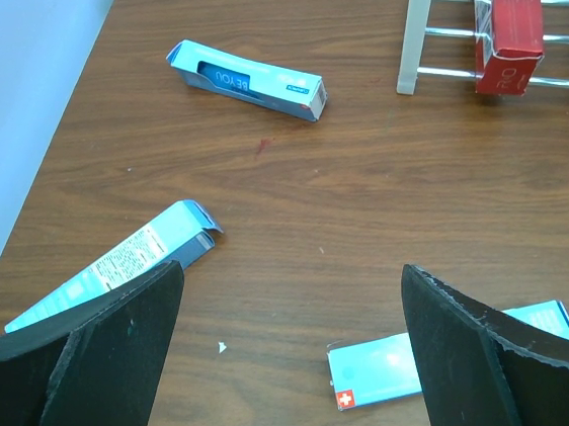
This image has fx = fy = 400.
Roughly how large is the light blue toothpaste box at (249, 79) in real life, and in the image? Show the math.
Physical span ≈ 17.3 cm
Opposite edges: (167, 56), (325, 101)
Apparent span = √((325 − 167)² + (101 − 56)²) = 164 px
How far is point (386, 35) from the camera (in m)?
0.45
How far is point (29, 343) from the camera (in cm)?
7.7
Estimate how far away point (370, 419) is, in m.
0.27
